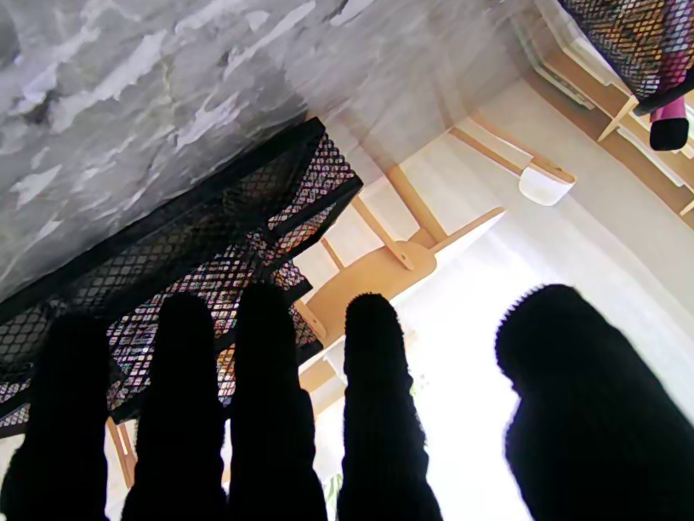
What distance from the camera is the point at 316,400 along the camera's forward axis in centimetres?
47.6

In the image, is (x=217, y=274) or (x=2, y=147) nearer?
(x=2, y=147)

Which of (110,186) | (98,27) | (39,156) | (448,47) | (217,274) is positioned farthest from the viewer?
(448,47)

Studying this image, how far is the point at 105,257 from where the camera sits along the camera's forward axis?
18.7cm

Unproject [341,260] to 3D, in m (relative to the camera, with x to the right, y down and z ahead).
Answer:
(-0.008, 0.001, 0.518)

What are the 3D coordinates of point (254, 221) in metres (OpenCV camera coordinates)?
(-0.048, -0.020, 0.236)

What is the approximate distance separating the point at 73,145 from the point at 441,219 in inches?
17.54

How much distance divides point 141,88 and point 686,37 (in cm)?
27.2

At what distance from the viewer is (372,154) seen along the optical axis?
40.6 cm

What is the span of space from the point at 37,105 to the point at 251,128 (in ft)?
0.329

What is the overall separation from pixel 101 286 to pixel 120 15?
0.436 ft

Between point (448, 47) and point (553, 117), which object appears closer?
point (448, 47)

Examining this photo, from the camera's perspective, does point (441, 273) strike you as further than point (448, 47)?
Yes

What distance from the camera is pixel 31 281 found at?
173mm

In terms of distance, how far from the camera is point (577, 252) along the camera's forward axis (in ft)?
1.697

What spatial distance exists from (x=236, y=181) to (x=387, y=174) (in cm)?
35.8

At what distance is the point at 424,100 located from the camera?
365 millimetres

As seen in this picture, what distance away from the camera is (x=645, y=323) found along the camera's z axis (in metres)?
0.493

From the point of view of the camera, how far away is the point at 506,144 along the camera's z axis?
561 millimetres

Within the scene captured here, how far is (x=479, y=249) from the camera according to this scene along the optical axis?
518mm

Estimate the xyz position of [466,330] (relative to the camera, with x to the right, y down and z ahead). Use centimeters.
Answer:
(11.9, 7.2, 48.9)

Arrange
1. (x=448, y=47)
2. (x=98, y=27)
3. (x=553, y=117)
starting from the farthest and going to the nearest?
1. (x=553, y=117)
2. (x=448, y=47)
3. (x=98, y=27)

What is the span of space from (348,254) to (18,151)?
1.379 ft
